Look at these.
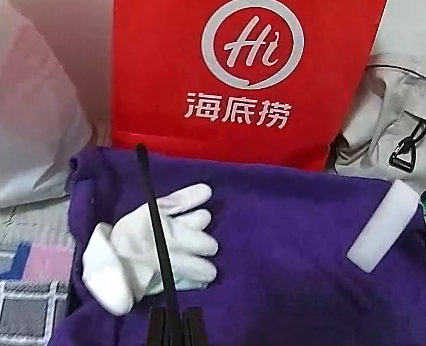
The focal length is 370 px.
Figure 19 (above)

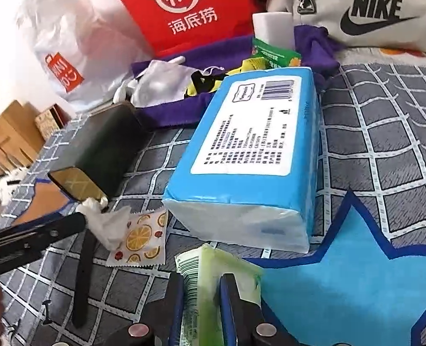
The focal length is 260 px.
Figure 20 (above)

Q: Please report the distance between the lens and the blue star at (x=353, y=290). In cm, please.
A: 12 cm
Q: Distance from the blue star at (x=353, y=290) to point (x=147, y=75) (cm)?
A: 40 cm
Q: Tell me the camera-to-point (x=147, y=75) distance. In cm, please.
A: 39 cm
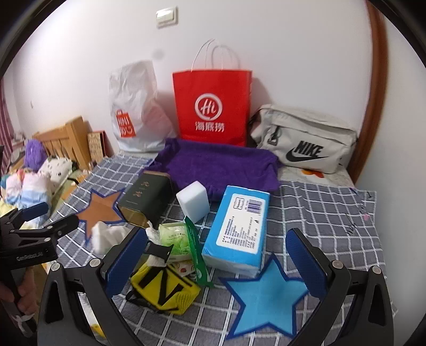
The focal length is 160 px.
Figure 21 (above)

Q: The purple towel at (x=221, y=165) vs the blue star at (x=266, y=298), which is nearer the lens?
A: the blue star
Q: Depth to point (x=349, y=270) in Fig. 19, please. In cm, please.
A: 33 cm
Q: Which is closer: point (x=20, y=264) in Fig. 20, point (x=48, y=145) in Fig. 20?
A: point (x=20, y=264) in Fig. 20
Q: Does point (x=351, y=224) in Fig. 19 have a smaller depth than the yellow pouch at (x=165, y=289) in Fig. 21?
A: no
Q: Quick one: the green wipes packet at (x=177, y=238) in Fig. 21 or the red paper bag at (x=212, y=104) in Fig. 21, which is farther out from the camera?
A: the red paper bag
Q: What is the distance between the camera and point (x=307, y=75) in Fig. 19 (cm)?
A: 32 cm
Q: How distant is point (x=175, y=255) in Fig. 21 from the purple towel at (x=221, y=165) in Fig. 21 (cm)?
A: 30 cm
